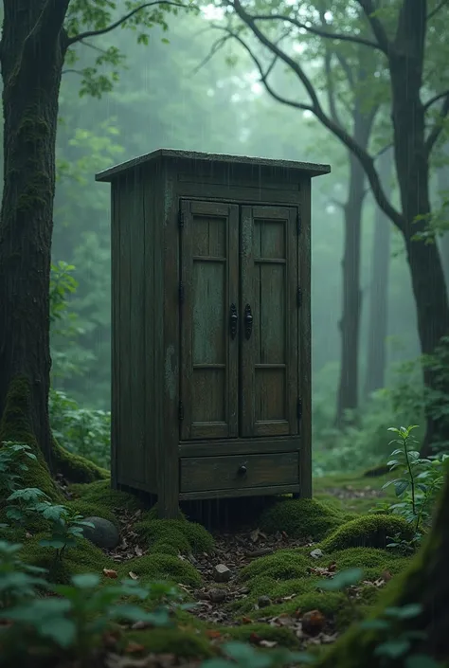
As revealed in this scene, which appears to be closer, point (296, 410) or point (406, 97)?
point (296, 410)

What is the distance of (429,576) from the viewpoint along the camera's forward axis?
9.70ft

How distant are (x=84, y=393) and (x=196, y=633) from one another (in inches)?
713

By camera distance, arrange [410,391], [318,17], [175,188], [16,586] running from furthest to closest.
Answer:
[318,17]
[410,391]
[175,188]
[16,586]

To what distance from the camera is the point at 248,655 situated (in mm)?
2510

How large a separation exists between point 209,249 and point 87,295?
609 inches

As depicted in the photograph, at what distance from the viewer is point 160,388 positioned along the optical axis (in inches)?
260

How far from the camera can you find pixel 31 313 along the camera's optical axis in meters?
6.95

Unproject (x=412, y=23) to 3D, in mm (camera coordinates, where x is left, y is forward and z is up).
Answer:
(-2362, 10820, 3903)

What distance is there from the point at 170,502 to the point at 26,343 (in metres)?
1.73

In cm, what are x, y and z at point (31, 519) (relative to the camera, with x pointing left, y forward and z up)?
(130, 583, -126)

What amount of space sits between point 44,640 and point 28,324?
4293 mm

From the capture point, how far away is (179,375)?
6621 mm

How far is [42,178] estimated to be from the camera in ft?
23.3

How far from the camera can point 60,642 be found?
8.49 ft

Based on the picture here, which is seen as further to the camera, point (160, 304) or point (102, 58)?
point (102, 58)

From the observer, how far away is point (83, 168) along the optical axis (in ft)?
61.2

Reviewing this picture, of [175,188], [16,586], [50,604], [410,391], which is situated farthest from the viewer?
[410,391]

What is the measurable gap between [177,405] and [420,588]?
3785 millimetres

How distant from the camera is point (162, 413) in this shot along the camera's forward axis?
21.5 ft

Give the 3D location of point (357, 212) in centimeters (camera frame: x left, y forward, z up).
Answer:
(-284, 1841, 259)

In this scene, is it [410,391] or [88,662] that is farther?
[410,391]

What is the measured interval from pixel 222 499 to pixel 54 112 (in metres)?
3.59
